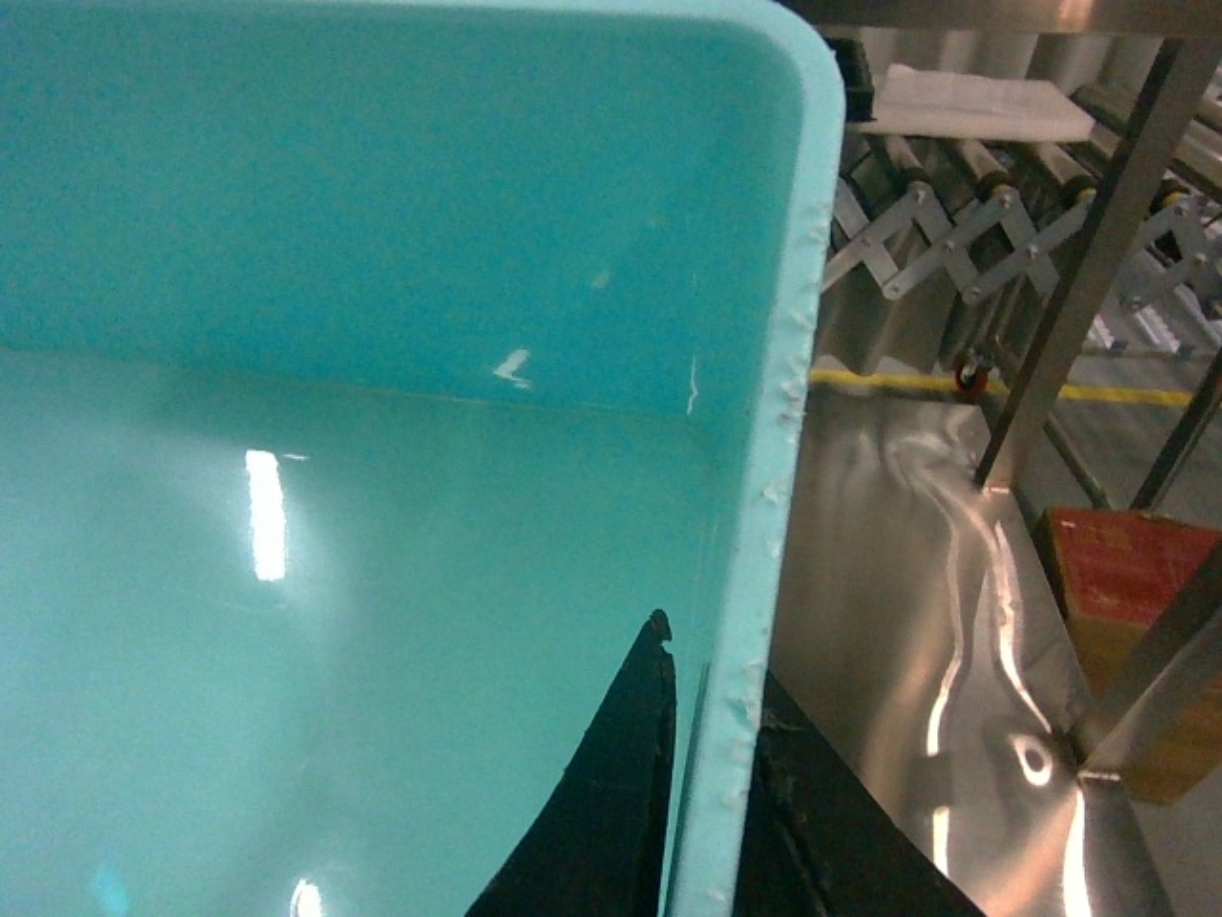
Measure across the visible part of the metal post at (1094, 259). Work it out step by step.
Actual size ≈ 5.3 cm
Edges: (1071, 249), (1118, 270)
Size in the image = √((1118 − 1071)² + (270 − 249)²) = 51 px
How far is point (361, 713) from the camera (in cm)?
15.4
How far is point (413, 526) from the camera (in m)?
0.162
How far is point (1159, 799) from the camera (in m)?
0.718
